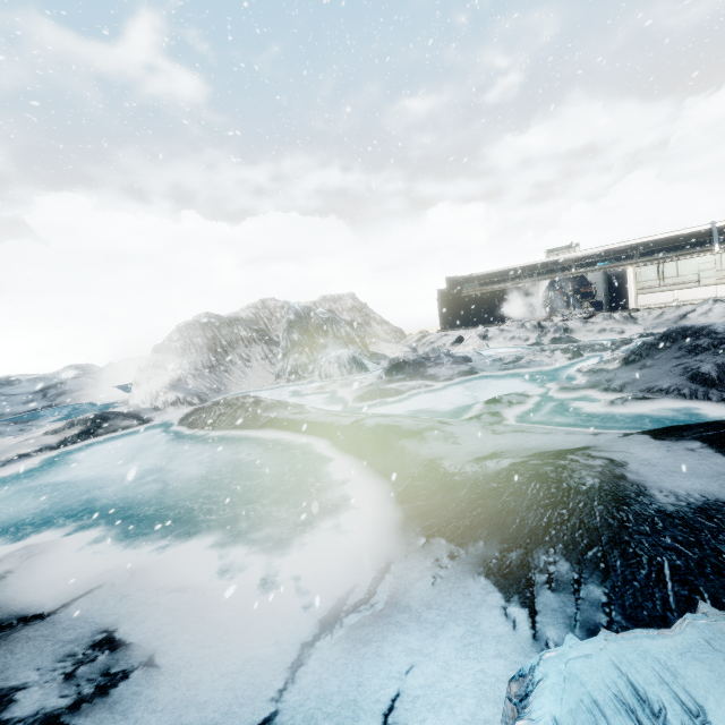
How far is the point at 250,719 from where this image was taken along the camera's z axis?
294cm

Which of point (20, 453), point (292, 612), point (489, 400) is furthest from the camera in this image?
point (20, 453)

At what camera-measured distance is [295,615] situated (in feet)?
13.4

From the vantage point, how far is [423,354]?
711 inches

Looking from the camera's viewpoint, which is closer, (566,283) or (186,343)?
(186,343)

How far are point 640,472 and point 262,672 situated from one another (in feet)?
16.2

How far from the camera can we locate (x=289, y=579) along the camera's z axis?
187 inches

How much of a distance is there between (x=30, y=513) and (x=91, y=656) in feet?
23.4

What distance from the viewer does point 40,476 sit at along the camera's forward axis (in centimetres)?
1125

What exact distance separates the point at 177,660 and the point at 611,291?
94.1 ft

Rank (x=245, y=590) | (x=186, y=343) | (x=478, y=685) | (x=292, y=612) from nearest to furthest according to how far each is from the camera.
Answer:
(x=478, y=685) < (x=292, y=612) < (x=245, y=590) < (x=186, y=343)

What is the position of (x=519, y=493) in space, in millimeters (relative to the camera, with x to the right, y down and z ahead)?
(2046, 1706, 4727)

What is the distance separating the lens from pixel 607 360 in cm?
1254

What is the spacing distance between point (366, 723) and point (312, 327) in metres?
24.8

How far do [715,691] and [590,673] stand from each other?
60 centimetres

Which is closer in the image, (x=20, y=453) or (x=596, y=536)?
(x=596, y=536)

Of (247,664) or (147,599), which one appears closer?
(247,664)

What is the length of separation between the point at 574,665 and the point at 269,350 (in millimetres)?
24948

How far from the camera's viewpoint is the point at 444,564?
13.9ft

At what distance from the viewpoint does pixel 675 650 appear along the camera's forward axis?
2201 mm

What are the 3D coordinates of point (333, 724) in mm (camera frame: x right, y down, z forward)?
(-221, 2773, 2777)

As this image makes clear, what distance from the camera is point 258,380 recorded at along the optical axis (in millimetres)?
22984

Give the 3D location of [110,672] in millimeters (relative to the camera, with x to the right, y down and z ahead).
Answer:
(-2469, 3035, 3551)
